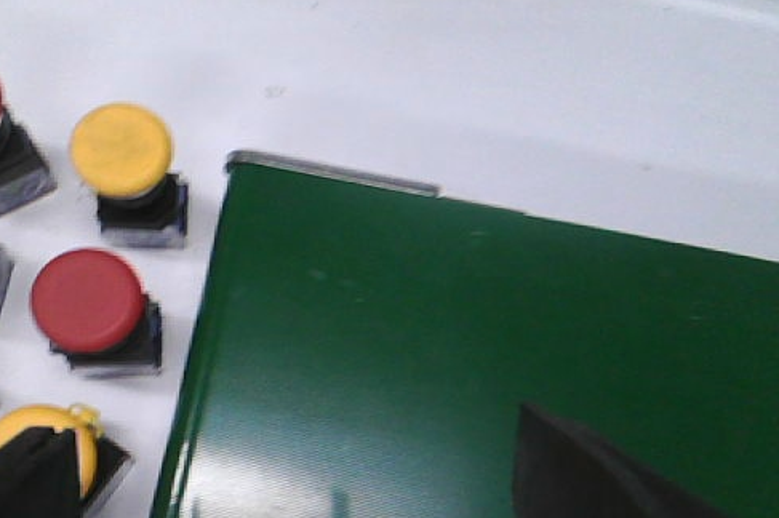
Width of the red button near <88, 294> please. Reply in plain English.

I'd put it at 3.6cm.

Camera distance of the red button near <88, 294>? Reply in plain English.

It's roughly 26.9cm from the lens.

